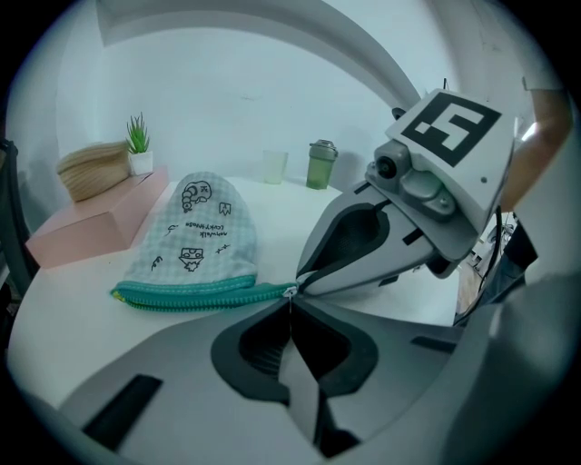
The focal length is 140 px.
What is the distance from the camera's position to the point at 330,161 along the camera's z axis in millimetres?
382

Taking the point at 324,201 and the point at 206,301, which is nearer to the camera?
the point at 206,301

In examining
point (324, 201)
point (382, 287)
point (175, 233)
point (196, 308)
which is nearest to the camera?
point (196, 308)

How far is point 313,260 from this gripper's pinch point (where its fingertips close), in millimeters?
32

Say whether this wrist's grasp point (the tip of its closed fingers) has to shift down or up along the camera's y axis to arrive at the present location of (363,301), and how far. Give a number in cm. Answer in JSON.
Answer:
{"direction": "down", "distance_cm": 2.3}

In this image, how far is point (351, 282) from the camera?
0.09m

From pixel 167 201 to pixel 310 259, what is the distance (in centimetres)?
32.9

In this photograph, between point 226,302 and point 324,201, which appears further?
point 324,201

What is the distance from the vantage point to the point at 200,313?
92 mm

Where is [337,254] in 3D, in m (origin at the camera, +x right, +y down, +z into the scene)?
(0.045, 0.022, 0.127)

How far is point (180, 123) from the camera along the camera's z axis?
312mm

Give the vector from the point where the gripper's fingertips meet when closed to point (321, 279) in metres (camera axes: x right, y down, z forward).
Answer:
(0.016, -0.016, -0.009)

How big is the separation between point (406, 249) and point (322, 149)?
0.39 metres

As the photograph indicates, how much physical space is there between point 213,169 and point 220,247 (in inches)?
18.39

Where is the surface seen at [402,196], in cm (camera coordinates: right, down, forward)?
(7.9, -2.5, 7.9)

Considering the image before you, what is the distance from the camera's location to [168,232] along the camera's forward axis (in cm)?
12.6

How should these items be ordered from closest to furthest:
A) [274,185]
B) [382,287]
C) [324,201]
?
[382,287]
[324,201]
[274,185]

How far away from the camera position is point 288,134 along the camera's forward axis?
1.656ft

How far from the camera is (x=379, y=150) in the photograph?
0.08 m

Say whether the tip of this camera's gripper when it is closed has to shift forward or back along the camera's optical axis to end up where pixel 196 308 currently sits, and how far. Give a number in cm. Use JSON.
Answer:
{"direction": "back", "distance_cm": 1.9}

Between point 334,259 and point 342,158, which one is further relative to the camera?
point 342,158

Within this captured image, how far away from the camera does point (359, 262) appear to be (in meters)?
0.09

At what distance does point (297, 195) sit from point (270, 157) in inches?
5.82

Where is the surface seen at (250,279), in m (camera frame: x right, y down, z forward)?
(-0.034, 0.040, 0.109)

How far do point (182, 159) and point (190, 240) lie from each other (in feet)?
1.52

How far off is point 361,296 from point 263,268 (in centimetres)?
11.4

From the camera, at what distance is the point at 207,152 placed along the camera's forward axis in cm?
41.3
